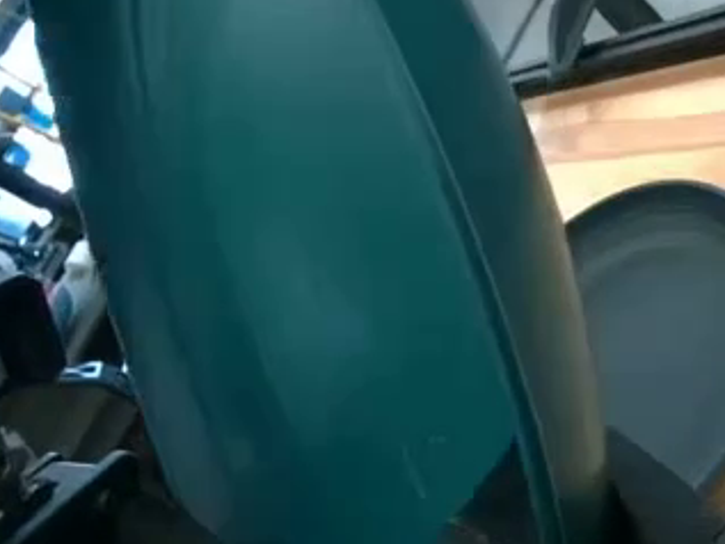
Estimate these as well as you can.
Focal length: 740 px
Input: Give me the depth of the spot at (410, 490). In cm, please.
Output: Approximately 14.1 centimetres
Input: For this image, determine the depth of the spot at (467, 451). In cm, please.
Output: Approximately 12.6 centimetres
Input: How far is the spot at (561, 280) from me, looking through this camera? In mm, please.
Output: Approximately 77 millimetres
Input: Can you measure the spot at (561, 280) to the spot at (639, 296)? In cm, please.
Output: Approximately 29.3 centimetres
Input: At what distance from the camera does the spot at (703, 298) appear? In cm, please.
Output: Approximately 31.1 centimetres
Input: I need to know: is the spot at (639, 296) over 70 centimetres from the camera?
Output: Nope
